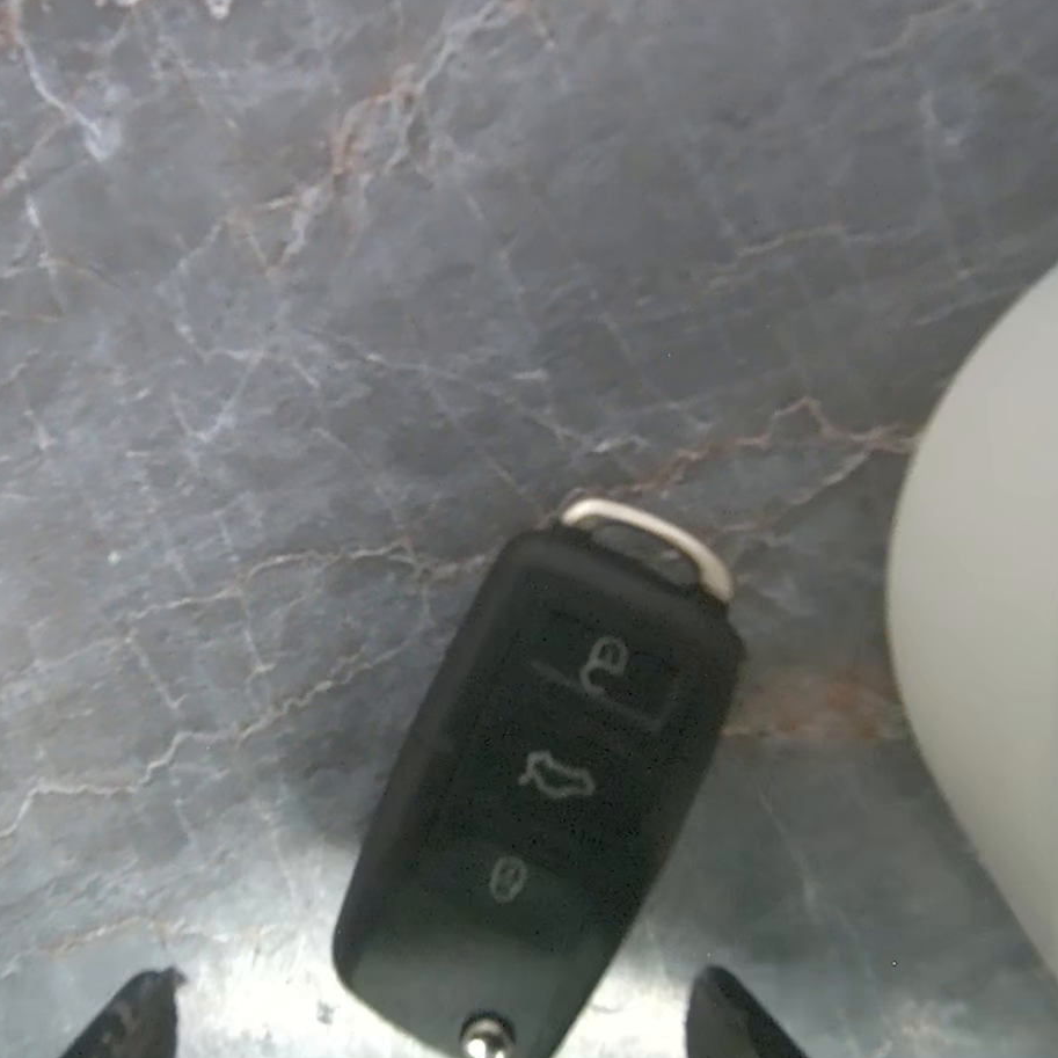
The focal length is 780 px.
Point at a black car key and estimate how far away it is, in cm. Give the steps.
Position in the image: (561, 739)
Edges: (419, 1037), (668, 524)
Span in the image = √((668 − 419)² + (1037 − 524)²) = 570 px
Actual span ≈ 6.9 cm
Depth = focal length × actual span ÷ span in the image = 780 × 6.9 ÷ 570 = 9.4 cm
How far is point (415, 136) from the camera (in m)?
0.10
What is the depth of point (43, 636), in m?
0.12
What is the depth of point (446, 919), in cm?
9.7
